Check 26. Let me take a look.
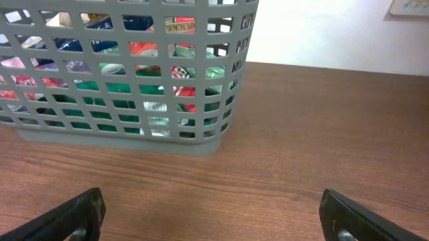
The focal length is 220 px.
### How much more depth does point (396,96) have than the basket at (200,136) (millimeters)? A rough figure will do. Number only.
202

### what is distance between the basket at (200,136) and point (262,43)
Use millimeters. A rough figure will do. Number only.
393

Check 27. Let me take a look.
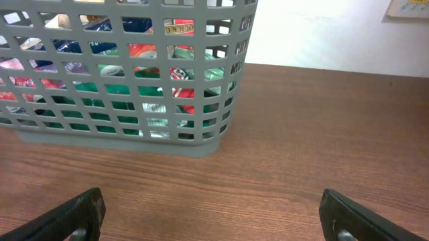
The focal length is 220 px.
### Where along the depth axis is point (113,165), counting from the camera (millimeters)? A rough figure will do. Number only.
303

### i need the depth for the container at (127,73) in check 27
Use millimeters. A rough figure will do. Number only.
217

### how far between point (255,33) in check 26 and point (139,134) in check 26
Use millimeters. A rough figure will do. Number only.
415

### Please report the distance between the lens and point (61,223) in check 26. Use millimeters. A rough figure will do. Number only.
69

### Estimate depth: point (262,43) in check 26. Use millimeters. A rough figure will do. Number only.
568

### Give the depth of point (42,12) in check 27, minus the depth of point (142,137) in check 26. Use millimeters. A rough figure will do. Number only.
-110

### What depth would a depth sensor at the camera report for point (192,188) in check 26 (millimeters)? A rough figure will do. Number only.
278

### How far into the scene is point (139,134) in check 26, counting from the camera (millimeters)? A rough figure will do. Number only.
288

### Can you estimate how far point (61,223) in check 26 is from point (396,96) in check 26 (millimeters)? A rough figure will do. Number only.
622

